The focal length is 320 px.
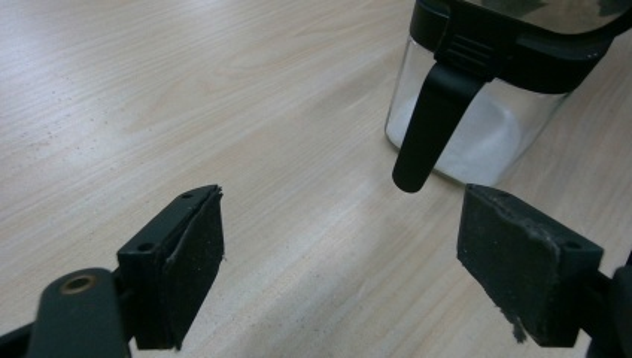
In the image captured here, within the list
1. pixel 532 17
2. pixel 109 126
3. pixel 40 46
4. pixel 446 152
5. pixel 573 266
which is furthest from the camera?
pixel 40 46

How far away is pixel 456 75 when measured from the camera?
0.393 feet

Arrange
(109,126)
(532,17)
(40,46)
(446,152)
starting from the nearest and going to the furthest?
(532,17), (446,152), (109,126), (40,46)

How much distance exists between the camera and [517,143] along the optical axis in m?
0.15

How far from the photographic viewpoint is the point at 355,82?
9.28 inches

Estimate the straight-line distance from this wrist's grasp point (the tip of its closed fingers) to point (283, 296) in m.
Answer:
0.06

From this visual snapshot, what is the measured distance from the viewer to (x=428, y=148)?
13.5 centimetres

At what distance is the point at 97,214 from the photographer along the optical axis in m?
0.16

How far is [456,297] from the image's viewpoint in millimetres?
143

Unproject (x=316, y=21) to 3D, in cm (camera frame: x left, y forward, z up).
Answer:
(-0.2, 29.4, 14.3)

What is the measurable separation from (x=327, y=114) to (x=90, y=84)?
0.17 meters

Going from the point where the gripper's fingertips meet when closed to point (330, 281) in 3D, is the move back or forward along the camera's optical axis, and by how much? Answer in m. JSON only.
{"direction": "forward", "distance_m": 0.033}

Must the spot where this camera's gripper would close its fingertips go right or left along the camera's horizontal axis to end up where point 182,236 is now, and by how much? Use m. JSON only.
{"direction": "left", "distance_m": 0.040}

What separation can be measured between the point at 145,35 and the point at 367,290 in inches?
10.49

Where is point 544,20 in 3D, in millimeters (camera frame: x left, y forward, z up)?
(-74, 102, 50)

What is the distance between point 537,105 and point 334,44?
0.579 feet

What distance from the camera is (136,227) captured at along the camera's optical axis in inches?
6.19

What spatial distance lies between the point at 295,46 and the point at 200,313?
0.21 m

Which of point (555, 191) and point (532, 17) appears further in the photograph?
point (555, 191)

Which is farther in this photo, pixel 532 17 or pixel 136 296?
pixel 532 17

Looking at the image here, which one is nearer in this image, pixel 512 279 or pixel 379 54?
pixel 512 279

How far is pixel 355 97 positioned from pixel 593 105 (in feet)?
0.56

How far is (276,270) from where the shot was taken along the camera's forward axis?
14.8 centimetres

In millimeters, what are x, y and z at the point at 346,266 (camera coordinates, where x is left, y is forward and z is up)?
(-15, 150, -41)

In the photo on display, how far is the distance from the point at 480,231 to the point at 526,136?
0.09 meters

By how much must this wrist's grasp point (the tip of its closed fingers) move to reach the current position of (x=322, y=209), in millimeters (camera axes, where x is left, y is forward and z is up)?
(6, 56, -10)

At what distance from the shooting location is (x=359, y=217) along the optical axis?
0.17 metres
